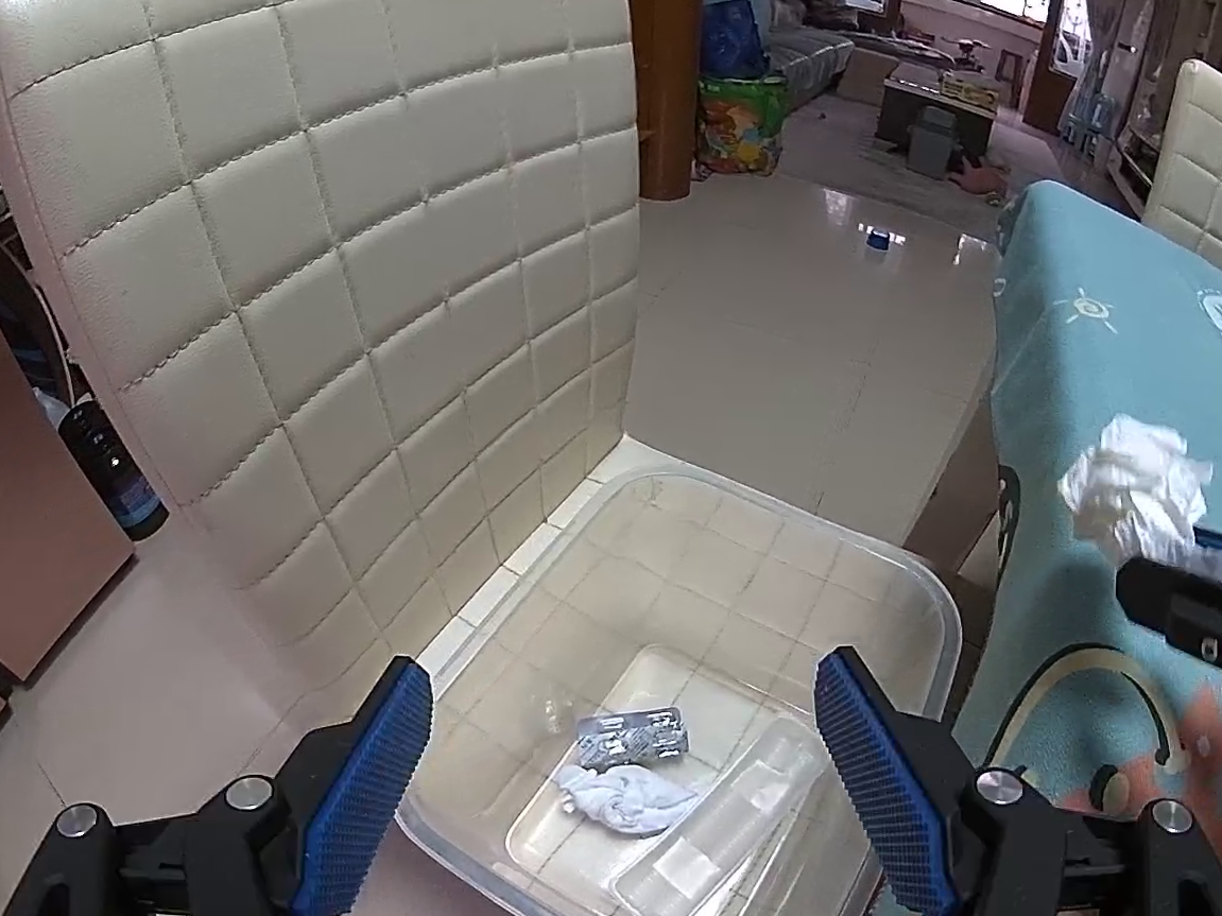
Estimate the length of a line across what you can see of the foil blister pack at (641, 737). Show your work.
Actual size ≈ 7.6 cm
Edges: (576, 748), (686, 730)
Size in the image = √((686 − 576)² + (748 − 730)²) = 111 px
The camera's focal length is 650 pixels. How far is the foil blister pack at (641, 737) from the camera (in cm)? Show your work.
Depth = focal length × actual size / size in the image = 650 × 7.6 / 111 = 44.5 cm
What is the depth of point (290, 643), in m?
0.34
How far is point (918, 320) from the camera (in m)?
1.67
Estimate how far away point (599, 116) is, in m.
0.38
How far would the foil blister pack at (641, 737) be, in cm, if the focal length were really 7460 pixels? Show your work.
Depth = focal length × actual size / size in the image = 7460 × 7.6 / 111 = 510.8 cm
